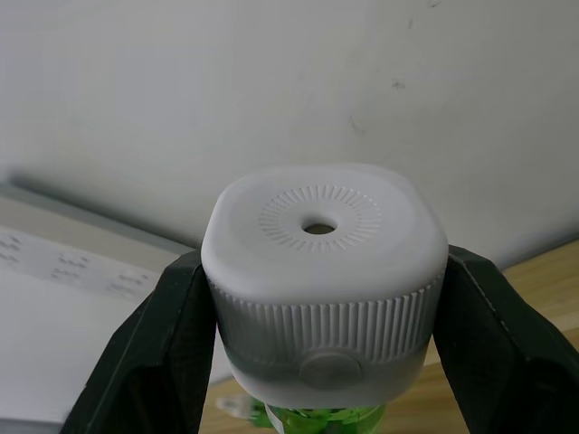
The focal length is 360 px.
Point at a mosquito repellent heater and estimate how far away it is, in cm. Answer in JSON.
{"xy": [324, 257], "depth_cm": 7.3}
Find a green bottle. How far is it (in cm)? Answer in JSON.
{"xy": [360, 419], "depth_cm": 9.1}
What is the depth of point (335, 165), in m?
0.10
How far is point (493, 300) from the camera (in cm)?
6.5
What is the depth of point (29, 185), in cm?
25.7
